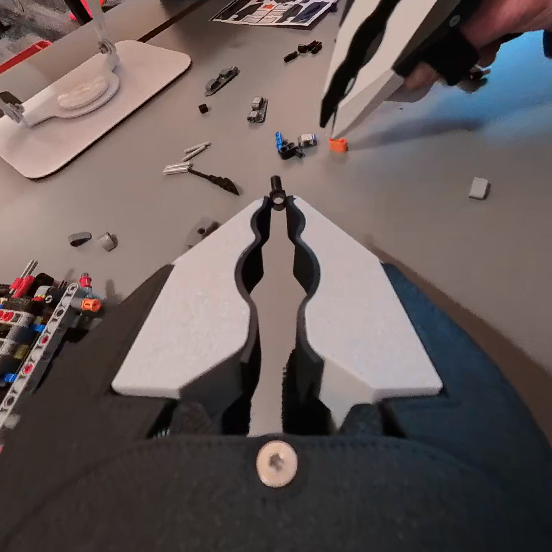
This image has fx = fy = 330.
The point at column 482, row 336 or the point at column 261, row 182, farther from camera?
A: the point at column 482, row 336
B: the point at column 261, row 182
B
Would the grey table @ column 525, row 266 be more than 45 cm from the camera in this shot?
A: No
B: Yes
A
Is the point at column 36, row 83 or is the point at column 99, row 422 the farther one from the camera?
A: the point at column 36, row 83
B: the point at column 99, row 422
A
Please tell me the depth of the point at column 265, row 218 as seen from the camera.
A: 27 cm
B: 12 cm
B
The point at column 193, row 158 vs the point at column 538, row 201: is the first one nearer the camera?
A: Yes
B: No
B
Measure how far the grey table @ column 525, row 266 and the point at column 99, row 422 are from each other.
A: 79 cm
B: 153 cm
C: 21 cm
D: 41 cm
C
